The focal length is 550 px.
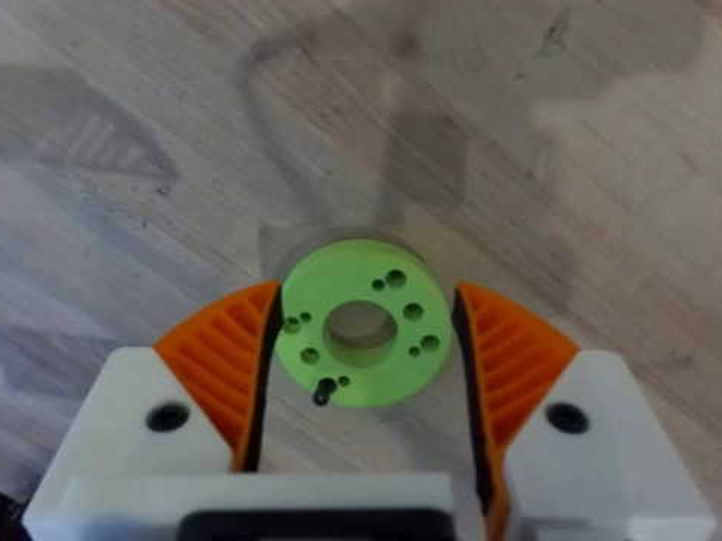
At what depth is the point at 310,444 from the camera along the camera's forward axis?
326 mm

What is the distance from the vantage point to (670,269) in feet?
0.90

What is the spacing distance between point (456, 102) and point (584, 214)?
0.270 feet

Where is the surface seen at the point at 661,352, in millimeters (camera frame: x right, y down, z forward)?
(158, 43, 293)

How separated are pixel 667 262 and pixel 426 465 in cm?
17.3

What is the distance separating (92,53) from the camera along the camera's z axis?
24.7cm

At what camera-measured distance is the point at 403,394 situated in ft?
0.94

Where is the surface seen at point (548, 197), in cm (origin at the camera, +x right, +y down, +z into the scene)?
(8.9, -3.5, 26.4)

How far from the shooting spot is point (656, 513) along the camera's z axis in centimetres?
11.1

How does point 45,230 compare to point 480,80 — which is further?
point 45,230

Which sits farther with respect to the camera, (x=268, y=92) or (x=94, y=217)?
(x=94, y=217)

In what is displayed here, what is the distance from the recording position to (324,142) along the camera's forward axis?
0.26 metres

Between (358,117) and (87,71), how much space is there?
12.7 centimetres

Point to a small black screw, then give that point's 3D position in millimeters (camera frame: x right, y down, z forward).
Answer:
(322,394), at (-20, 63, 279)

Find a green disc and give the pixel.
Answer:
[360, 322]

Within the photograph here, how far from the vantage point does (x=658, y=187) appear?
26.0 cm

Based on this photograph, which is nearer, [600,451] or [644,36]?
[600,451]

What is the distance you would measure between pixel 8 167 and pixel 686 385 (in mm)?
370

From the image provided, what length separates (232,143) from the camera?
0.853ft
